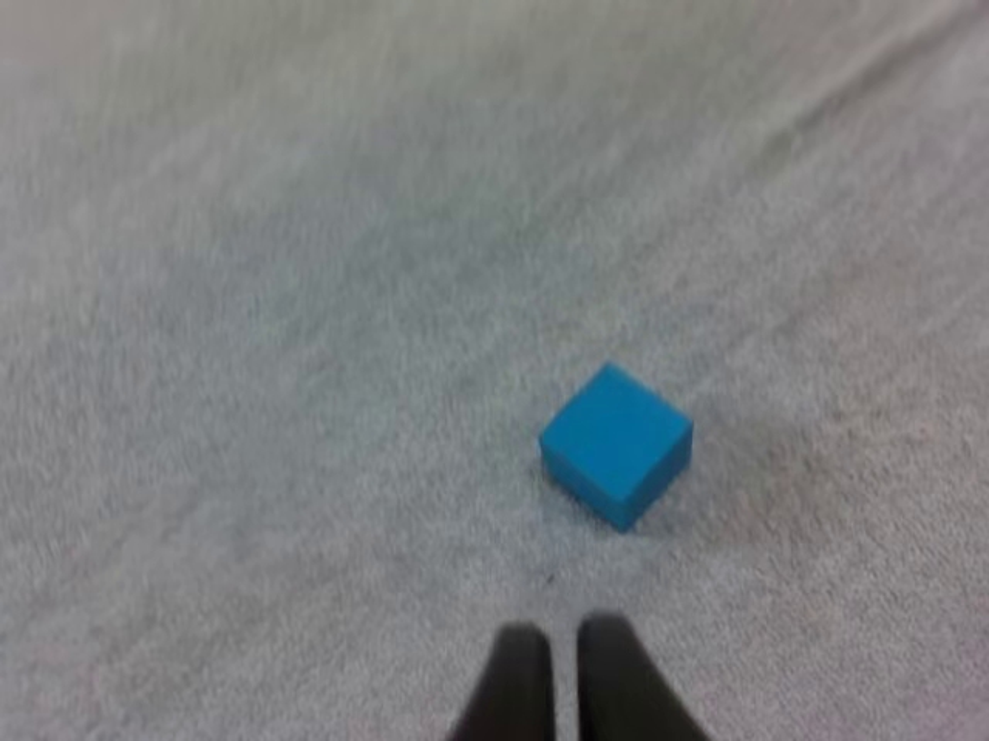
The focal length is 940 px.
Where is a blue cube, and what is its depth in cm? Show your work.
Position in the image: (614, 443)
Edge pixels: (567, 402), (667, 488)
Size in the image = √((667 − 567)² + (488 − 402)²) = 132 px
Real size ≈ 4.3 cm
Depth = focal length × real size ÷ size in the image = 940 × 4.3 ÷ 132 = 30.6 cm
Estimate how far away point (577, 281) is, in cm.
34.6
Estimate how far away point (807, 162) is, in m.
0.350
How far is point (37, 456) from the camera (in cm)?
34.7
